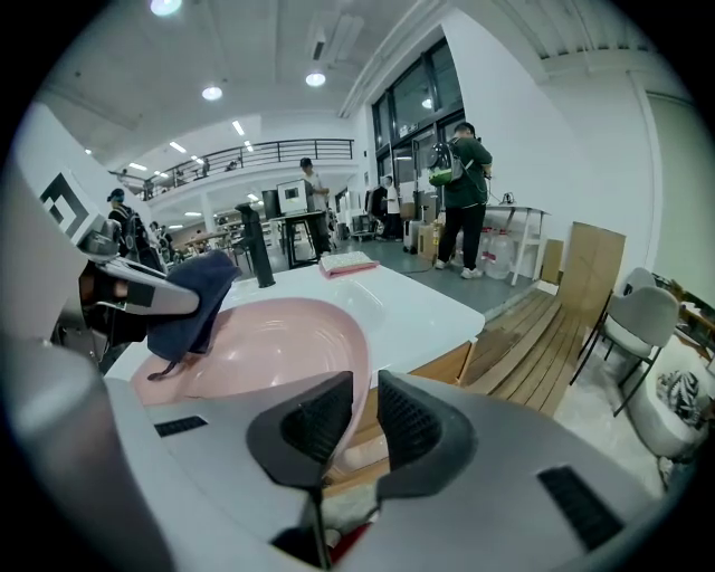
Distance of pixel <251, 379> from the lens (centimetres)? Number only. 14.5
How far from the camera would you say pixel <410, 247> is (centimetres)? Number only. 265.7
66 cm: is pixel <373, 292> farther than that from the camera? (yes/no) No.
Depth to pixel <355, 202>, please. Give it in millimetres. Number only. 4920
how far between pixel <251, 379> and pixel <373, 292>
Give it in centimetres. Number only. 24.2
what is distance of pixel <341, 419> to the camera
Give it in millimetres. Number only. 89
